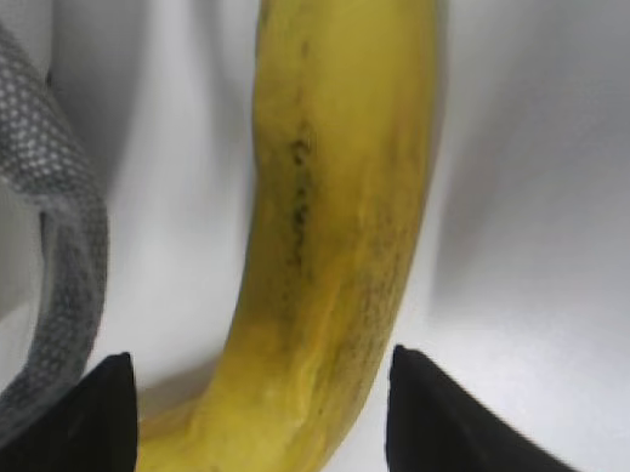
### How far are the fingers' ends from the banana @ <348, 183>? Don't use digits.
two inches

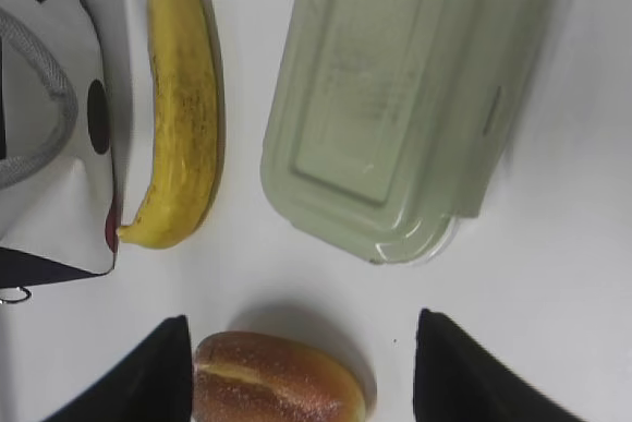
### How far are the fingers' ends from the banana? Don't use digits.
ten inches

